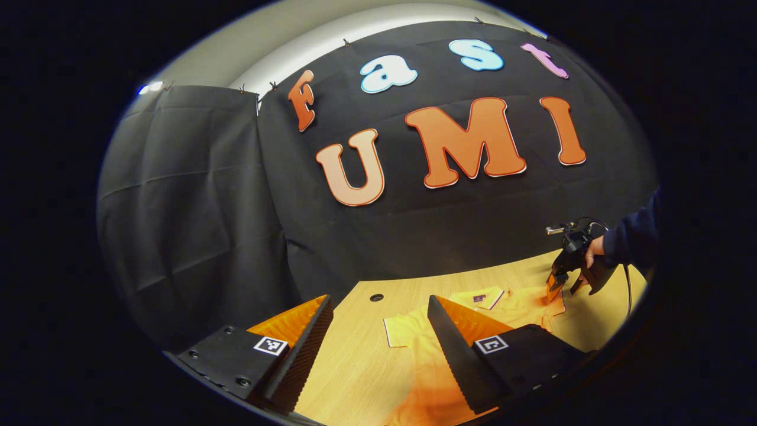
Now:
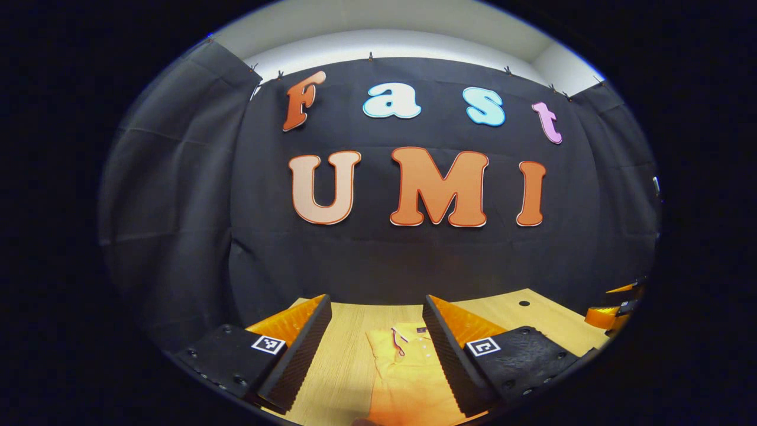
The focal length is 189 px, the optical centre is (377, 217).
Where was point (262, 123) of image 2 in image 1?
[278, 131]
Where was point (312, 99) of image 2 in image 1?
[312, 96]
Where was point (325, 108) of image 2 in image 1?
[328, 99]
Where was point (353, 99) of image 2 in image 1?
[350, 83]
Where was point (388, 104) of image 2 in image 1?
[383, 77]
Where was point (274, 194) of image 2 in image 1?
[313, 189]
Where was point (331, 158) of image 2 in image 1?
[351, 142]
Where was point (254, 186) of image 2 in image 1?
[293, 187]
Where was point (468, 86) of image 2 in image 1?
[451, 40]
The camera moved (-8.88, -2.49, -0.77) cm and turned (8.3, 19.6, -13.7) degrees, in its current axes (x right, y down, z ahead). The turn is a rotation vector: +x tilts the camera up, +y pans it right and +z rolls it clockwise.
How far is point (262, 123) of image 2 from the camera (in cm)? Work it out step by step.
Match in image 1: (278, 131)
Lens distortion: too large to triangulate
Depth ≈ 65.8 cm
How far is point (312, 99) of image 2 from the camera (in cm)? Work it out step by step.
Match in image 1: (312, 96)
Lens distortion: too large to triangulate
Depth ≈ 65.7 cm
